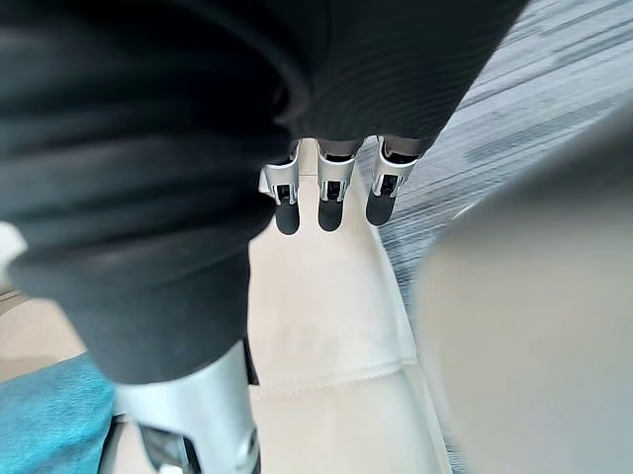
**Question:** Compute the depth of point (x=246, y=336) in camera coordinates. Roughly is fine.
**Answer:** About 7 centimeters from the camera.

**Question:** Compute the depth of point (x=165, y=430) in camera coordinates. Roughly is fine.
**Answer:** About 6 centimeters from the camera.

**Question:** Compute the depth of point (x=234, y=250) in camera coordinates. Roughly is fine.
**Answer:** About 6 centimeters from the camera.

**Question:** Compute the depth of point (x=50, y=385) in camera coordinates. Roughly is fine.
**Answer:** About 30 centimeters from the camera.

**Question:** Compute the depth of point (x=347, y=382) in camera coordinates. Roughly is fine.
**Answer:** About 26 centimeters from the camera.

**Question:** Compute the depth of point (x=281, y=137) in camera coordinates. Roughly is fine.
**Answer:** About 7 centimeters from the camera.

